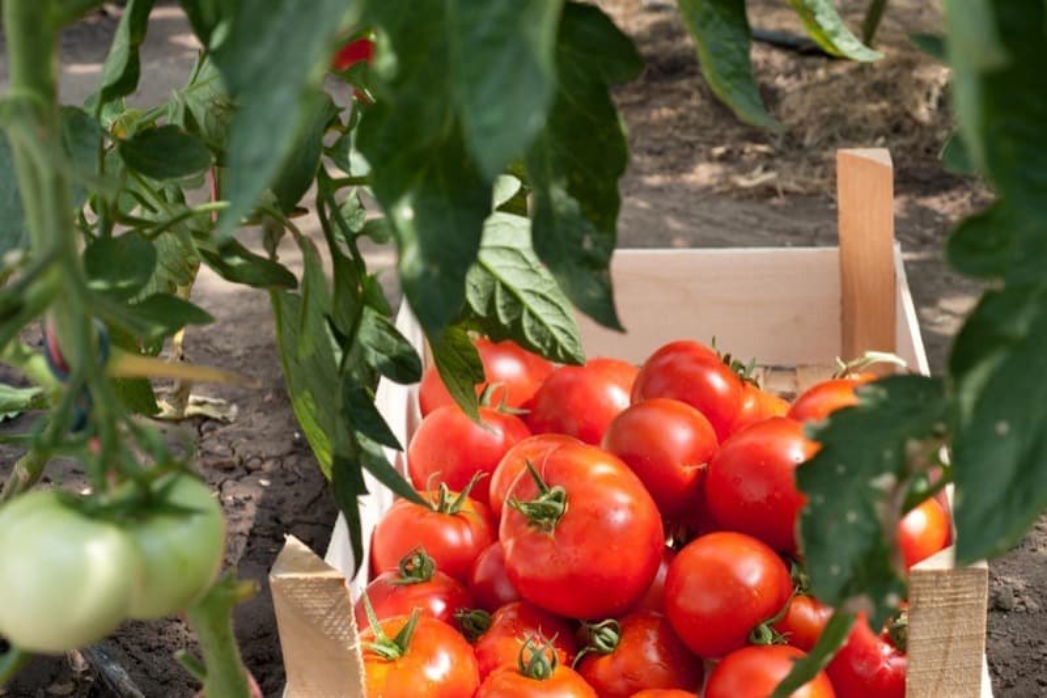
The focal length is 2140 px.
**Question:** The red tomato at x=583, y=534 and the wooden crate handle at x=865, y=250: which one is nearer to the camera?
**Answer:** The red tomato.

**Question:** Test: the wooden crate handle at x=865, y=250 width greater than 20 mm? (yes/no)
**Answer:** Yes.

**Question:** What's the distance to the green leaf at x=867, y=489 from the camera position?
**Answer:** 718 mm.

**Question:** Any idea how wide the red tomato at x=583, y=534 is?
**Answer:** 89 mm.

